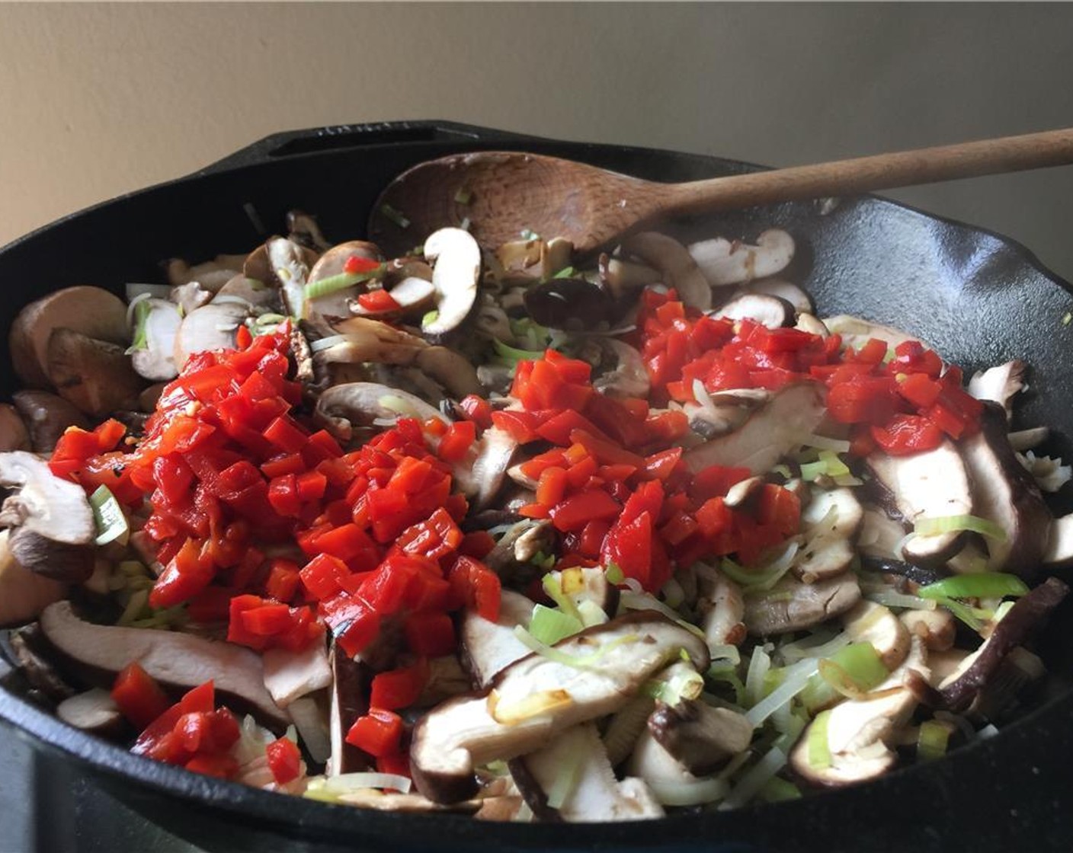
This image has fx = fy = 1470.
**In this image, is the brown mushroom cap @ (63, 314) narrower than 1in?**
no

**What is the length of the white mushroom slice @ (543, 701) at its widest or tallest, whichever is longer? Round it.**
about 3in

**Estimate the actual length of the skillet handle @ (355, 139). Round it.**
about 5in

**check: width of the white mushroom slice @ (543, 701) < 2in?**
yes

